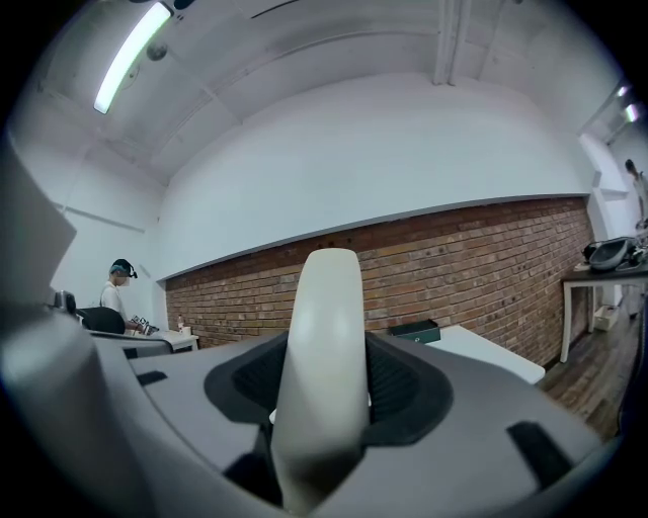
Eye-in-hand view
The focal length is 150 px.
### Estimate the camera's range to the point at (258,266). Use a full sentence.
The distance from the camera to the point at (258,266) comes out to 1.086 m.

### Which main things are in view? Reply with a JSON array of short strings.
["person", "wall", "ceiling light", "table", "dark green box", "gripper", "floor"]

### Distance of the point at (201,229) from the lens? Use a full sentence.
In this image, the depth of the point at (201,229) is roughly 1.137 m.

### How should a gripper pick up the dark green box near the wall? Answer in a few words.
Grip opposite sides, lift it level

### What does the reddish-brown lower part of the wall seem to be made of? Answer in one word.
Brick

